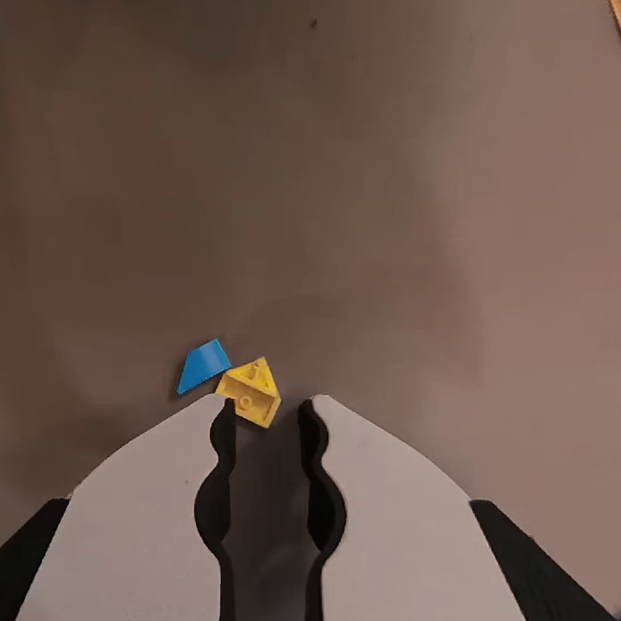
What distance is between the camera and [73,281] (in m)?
0.154

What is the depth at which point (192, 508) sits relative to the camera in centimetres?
8.7

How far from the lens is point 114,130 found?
0.518ft

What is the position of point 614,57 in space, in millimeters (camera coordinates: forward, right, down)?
(150, 66, -51)

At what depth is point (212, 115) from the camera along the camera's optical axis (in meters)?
0.156

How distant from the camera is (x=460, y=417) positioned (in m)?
0.143

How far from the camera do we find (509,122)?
0.150 meters

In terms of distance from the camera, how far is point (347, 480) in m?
0.096

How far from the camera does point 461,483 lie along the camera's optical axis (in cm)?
14.1

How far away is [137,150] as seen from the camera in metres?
0.157
